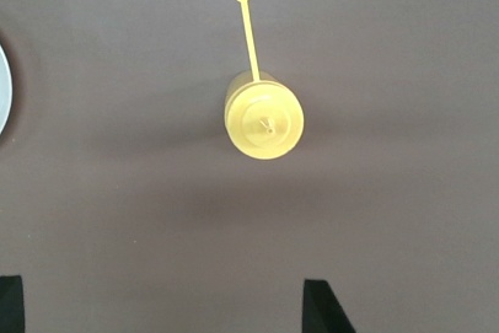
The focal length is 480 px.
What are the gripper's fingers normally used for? Grasping and holding things
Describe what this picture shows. A yellow bottle-like object with a thin strip extending from it is on a plain grey-brown surface, with part of a pale round item at the left edge and two dark gripper tips at the bottom.
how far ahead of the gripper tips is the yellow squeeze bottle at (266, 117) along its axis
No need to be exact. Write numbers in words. Eight inches.
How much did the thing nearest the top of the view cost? The photo can't tell me its price.
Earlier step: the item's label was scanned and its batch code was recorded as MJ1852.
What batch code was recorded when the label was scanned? MJ1852
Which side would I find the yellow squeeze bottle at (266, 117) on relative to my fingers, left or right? Right.
